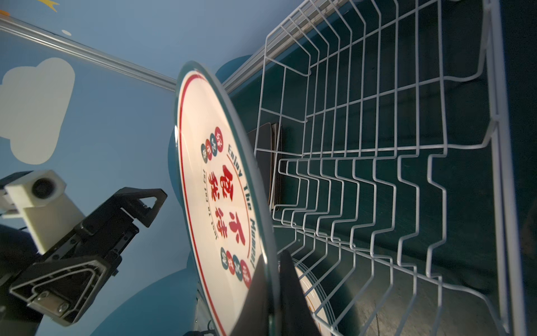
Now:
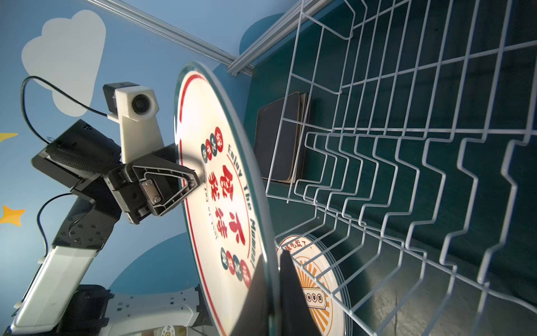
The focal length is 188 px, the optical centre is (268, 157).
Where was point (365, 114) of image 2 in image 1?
[327, 139]
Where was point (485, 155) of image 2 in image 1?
[421, 167]
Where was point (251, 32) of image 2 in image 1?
[222, 72]
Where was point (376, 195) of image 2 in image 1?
[345, 211]
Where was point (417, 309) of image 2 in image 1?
[394, 315]
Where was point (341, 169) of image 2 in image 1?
[313, 191]
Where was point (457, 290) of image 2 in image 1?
[421, 289]
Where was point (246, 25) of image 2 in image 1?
[217, 66]
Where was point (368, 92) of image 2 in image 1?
[328, 120]
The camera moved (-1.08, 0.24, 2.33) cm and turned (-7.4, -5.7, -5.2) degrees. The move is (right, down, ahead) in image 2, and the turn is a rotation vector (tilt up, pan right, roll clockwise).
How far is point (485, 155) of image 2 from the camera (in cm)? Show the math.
Match in image 1: (421, 167)
Lens distortion: small
With the camera's turn undone = (421, 167) rotated by (7.4, 5.7, 5.2) degrees = (454, 158)
Shift in x = 454 - 485 = -31 px
Pixels from centre = 454 - 268 = 186 px
Depth = (focal length · move right - pixels from centre · move ahead) / shift = (188 · (-1.08) - 186 · 2.33) / (-31) = (-203.04 - 433.38) / (-31) = -636.42 / (-31) = 20.5 cm
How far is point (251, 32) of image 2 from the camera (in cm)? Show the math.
Match in image 1: (222, 72)
Lens distortion: small, but non-square pixels can throw off triangulation
Estimated depth ≈ 62.8 cm
